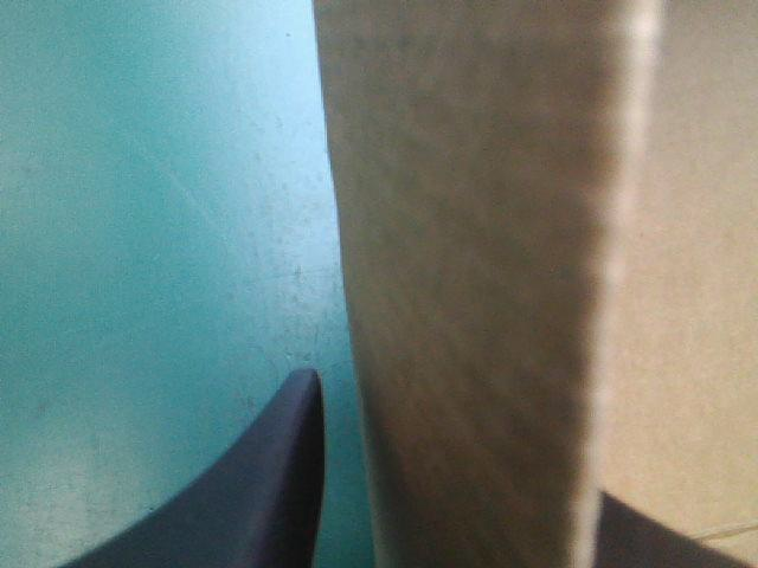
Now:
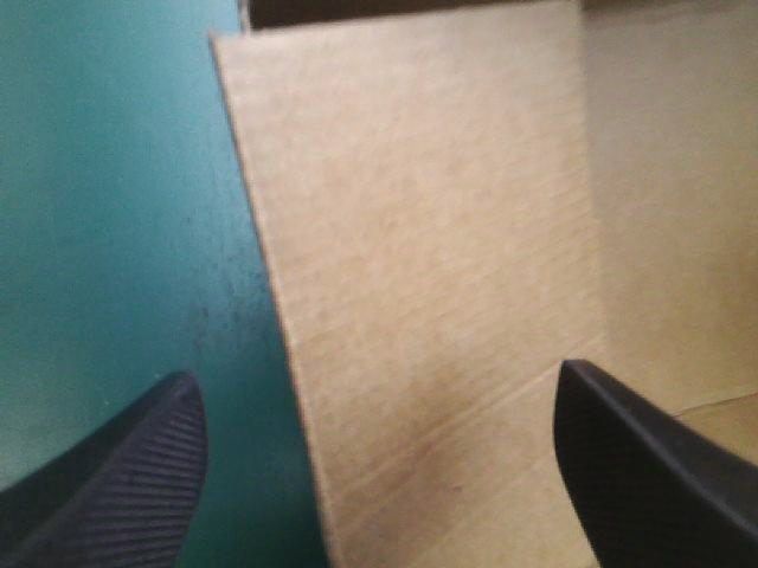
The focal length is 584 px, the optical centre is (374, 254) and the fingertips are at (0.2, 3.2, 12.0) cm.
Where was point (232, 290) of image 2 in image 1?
[280, 371]
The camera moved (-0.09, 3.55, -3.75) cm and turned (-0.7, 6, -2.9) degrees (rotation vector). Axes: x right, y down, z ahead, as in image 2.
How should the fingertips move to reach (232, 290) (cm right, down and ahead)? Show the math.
Match in image 1: (280, 371)
Lens distortion: small
Without the rotation = (280, 371) rotated by (0.7, -6, 2.9) degrees = (210, 360)
Shift in y = 360 − 290 = 70 px
Pixels from centre = 360 − 254 = 106 px
Depth = (focal length × move down − pixels from centre × move ahead) / shift = (584 × 3.55 − 106 × (-3.75)) / 70 = (2073.2 − (-397.5)) / 70 = 2470.7 / 70 = 35.3 cm
Right of the camera = (x − centre x) × depth / focal length = (232 − 374) × 35.3 / 584 = -8.6 cm
Down from the camera = (y − centre y) × depth / focal length = (290 − 254) × 35.3 / 584 = 2.2 cm
From the fingertips = (right, down, depth) − fingertips = (-8.6, 2.2, 35.3) − (0.2, 3.2, 12.0) = (-8.8, -1.0, 23.3) cm
Would the fingertips close on that exact spot? no
